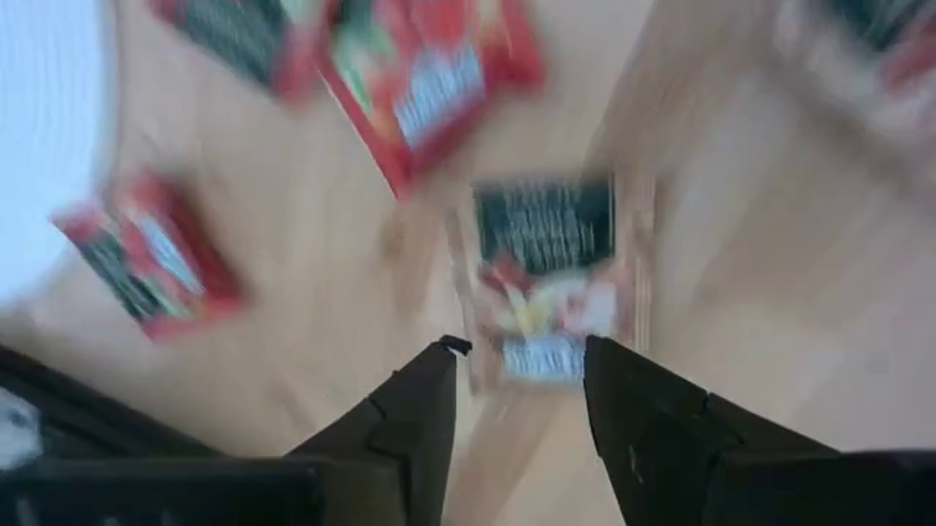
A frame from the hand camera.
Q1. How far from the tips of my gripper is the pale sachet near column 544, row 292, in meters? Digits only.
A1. 0.054

